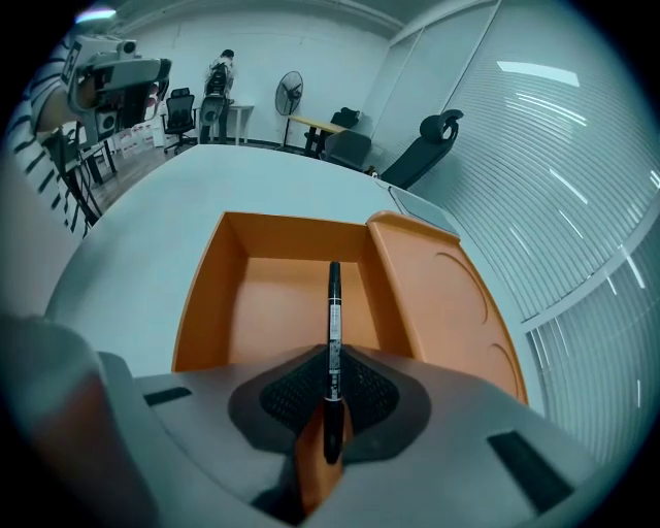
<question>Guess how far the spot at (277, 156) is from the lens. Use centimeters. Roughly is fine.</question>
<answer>37 cm</answer>
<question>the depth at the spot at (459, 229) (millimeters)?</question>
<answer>511 mm</answer>
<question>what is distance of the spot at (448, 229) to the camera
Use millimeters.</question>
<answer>387 mm</answer>
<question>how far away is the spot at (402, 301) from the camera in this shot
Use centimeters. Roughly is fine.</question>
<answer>10 cm</answer>
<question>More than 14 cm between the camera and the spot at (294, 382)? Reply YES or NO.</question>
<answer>NO</answer>
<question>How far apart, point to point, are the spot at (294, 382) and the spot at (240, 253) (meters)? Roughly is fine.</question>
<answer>0.13 m</answer>
